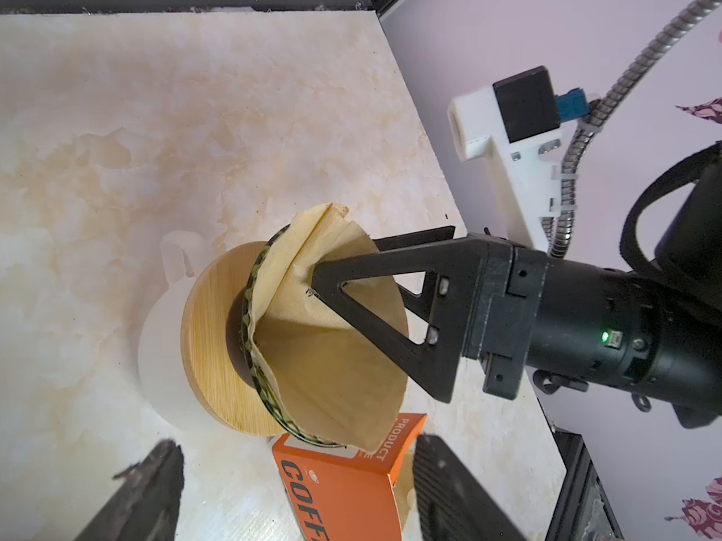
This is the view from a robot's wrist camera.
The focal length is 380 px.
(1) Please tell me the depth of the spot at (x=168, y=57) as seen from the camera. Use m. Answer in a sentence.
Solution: Looking through the camera, the spot at (x=168, y=57) is about 0.294 m away.
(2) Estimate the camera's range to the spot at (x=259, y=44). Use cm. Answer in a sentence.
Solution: The z-distance from the camera to the spot at (x=259, y=44) is 36.9 cm.
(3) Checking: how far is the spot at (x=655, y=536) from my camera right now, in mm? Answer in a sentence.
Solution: The range from the camera to the spot at (x=655, y=536) is 717 mm.
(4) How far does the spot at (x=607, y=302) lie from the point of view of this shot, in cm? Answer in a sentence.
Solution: From the viewpoint of this photo, the spot at (x=607, y=302) is 20.5 cm away.
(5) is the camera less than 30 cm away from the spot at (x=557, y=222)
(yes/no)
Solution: Yes
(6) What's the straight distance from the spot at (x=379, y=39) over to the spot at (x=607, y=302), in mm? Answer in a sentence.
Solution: The distance separating the spot at (x=379, y=39) and the spot at (x=607, y=302) is roughly 459 mm.
